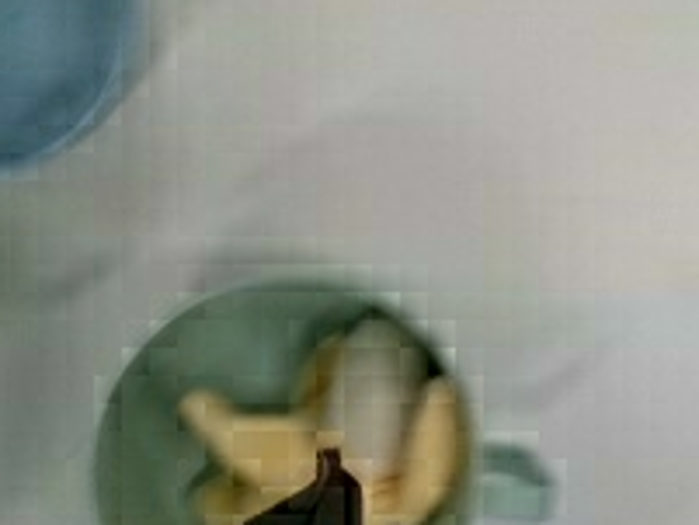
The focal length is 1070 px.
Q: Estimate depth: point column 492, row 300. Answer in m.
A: 0.403 m.
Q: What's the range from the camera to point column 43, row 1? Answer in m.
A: 0.426 m.
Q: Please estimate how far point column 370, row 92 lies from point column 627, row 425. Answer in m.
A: 0.162 m.
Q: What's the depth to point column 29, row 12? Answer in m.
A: 0.426 m.
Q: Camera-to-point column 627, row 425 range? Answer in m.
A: 0.391 m.
